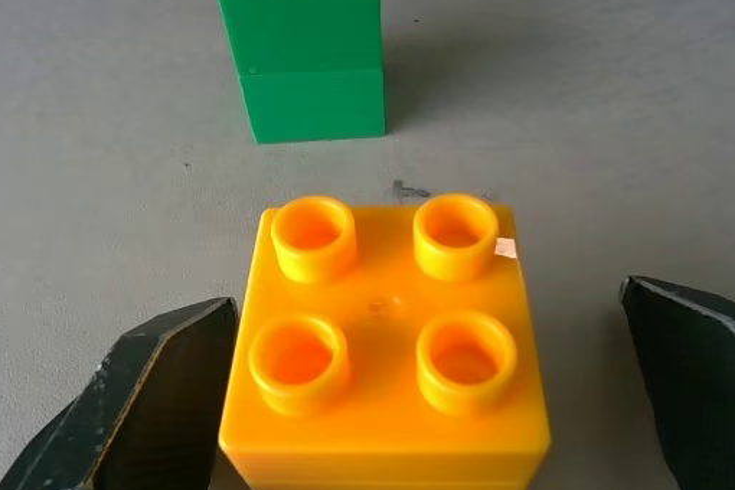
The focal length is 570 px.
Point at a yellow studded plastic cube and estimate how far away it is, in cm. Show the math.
Pixel: (385, 415)
Edges: (232, 367), (538, 367)
Apparent size = 538 − 232 = 306 px
Actual size ≈ 3.5 cm
Depth = focal length × actual size ÷ apparent size = 570 × 3.5 ÷ 306 = 6.5 cm
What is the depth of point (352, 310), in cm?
6.9
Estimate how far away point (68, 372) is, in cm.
9.6
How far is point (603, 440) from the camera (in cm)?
8.5
